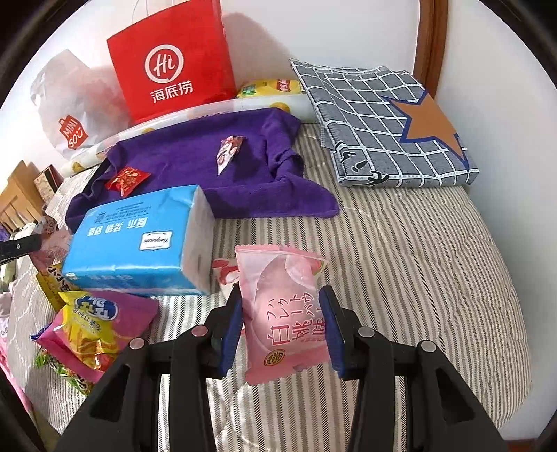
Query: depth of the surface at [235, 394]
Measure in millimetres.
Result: It's 123 mm away.
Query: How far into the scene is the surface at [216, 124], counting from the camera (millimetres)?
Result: The surface at [216, 124] sits about 317 mm away.
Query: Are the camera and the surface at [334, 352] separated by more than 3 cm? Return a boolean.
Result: true
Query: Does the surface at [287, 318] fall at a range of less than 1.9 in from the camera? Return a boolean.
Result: false
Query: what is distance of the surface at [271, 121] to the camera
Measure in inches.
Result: Close to 11.0 in.
